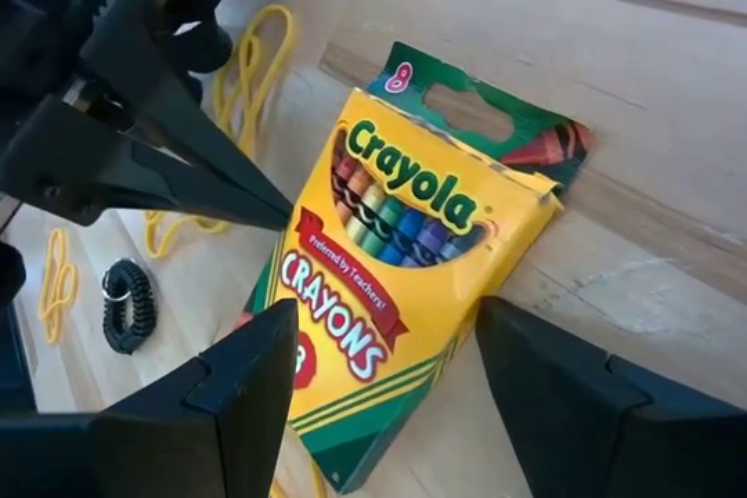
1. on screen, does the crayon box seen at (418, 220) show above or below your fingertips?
above
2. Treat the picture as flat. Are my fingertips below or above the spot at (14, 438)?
above
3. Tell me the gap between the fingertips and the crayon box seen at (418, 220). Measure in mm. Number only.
28
